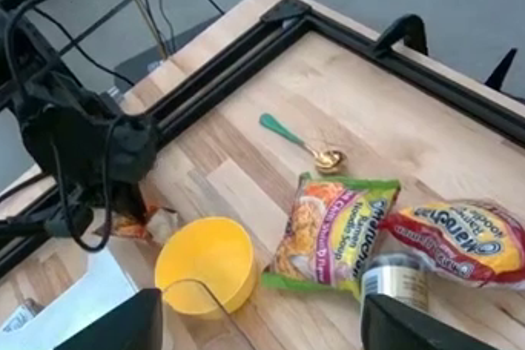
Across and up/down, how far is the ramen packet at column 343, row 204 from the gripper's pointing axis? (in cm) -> right: 12.0cm / down: 10.6cm
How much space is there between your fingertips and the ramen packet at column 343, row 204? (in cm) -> 43.4cm
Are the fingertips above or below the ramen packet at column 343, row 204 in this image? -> below
